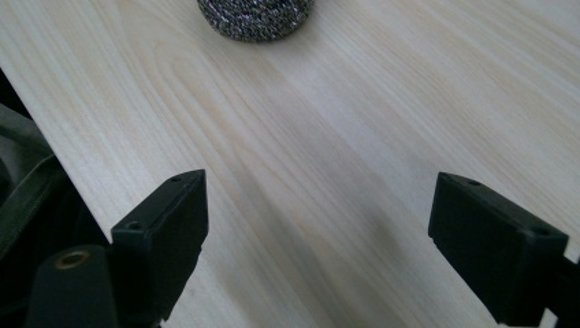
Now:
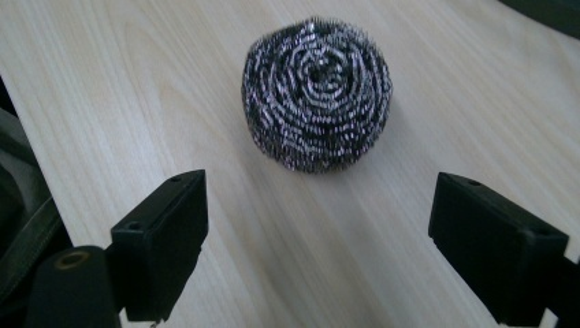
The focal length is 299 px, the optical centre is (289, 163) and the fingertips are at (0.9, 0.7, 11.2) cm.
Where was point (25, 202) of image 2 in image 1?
[10, 176]
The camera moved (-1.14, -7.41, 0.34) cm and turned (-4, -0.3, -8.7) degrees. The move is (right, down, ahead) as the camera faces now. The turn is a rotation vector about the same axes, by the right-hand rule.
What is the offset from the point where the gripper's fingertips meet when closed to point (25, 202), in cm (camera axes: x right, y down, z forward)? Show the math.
Same point in image 1: (10, 176)
Lens distortion: small
With the camera's turn undone = (10, 176) rotated by (4, 0.3, 8.7) degrees = (15, 113)
Disparity in y = 113 - 202 = -89 px
Pixels from centre = 113 - 163 = -50 px
Depth = (focal length * move down - pixels from centre * move ahead) / disparity = (299 * (-7.41) - (-50) * 0.34) / (-89) = (-2215.59 - (-17)) / (-89) = -2198.59 / (-89) = 24.7 cm
Right of the camera: about -22.1 cm
Down from the camera: about 3.3 cm
Offset = (right, down, depth) - fingertips = (-22.1, 3.3, 24.7) - (0.9, 0.7, 11.2) = (-23.0, 2.6, 13.5) cm
Would the fingertips close on that exact spot? no
